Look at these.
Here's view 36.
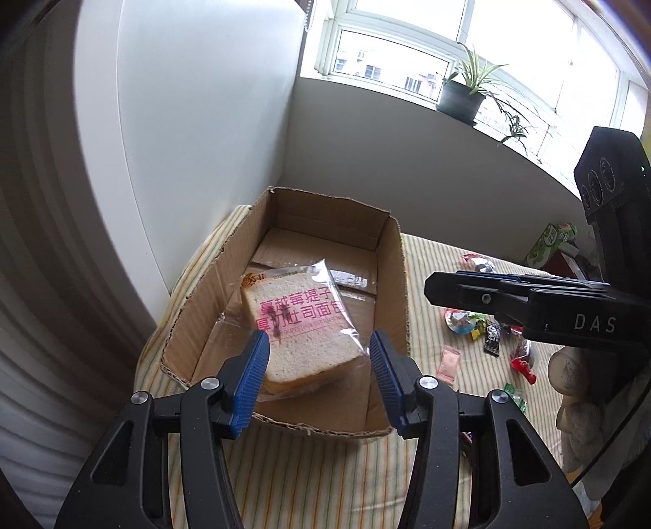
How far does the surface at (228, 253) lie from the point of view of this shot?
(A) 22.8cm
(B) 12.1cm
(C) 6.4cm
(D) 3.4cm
A
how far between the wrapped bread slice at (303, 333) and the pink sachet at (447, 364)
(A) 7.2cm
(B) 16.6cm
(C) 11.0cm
B
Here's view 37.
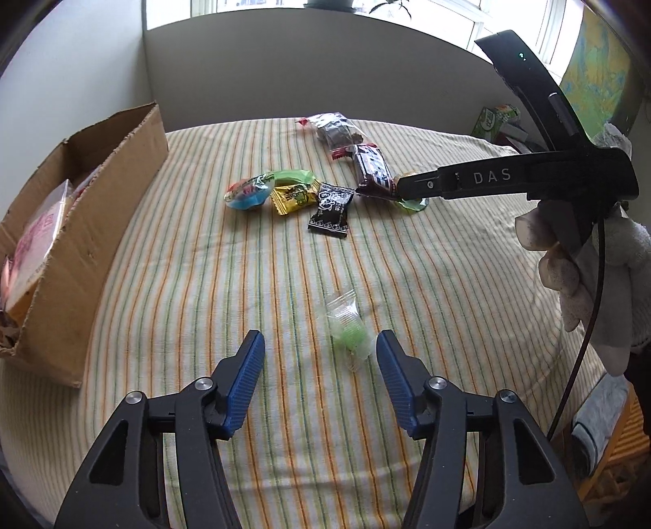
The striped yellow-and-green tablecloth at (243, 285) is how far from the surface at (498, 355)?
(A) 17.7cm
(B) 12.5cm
A
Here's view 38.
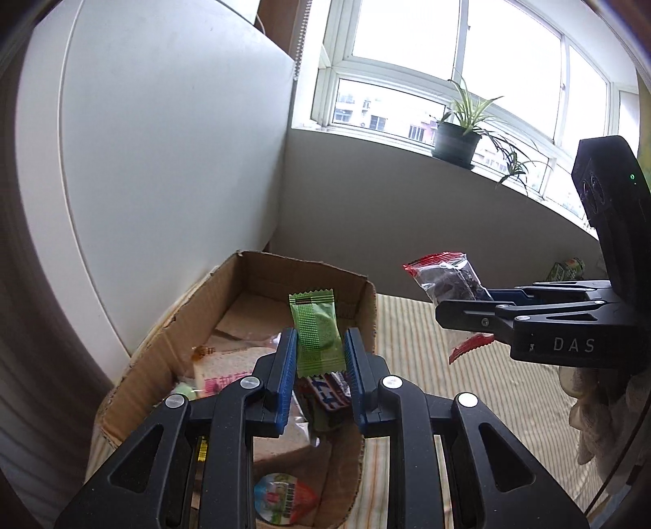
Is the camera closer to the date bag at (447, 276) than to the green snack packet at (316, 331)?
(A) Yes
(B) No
B
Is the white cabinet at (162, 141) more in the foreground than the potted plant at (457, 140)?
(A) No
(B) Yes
B
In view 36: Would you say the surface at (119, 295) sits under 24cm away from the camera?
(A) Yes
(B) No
A
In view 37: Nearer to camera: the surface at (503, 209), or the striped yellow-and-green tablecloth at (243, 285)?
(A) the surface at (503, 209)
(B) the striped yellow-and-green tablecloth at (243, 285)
B
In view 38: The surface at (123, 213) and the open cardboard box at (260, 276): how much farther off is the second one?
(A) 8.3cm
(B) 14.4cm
B
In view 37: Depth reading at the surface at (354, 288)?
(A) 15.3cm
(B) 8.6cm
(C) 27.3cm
A
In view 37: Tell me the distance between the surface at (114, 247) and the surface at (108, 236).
1.4cm
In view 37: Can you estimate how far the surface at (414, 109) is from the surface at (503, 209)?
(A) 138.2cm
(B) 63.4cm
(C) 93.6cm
B
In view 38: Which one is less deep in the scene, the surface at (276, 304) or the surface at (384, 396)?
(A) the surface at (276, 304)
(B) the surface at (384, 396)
B
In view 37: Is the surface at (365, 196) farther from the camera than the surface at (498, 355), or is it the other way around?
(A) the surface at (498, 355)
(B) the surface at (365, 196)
B
